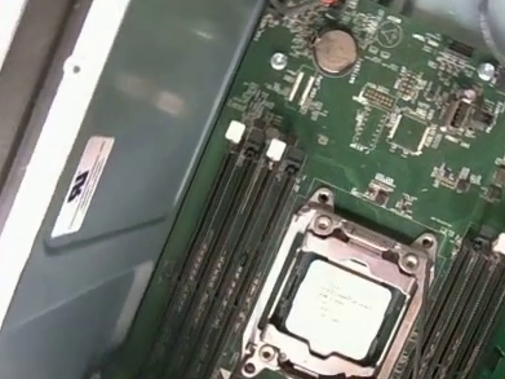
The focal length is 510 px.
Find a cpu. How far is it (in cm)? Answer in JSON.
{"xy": [341, 307], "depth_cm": 25.2}
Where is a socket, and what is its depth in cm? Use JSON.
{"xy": [351, 237], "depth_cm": 25.2}
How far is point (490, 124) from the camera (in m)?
0.251
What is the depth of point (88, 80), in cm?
10.6
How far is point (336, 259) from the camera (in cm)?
25.3
